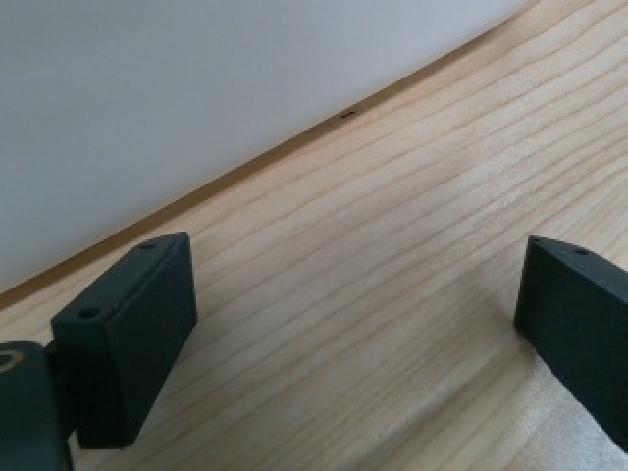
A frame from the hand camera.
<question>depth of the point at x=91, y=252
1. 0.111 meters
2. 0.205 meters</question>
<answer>1.</answer>
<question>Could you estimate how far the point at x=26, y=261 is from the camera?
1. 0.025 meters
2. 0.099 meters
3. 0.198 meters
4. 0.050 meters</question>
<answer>2.</answer>
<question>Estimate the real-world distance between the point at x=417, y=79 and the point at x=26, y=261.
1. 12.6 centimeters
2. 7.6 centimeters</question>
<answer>1.</answer>
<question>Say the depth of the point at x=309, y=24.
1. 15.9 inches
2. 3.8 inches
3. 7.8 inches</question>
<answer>2.</answer>
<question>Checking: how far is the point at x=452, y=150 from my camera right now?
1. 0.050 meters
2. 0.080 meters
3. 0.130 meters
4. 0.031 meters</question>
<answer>3.</answer>
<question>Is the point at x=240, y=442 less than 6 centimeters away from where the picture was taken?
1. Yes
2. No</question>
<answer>2.</answer>
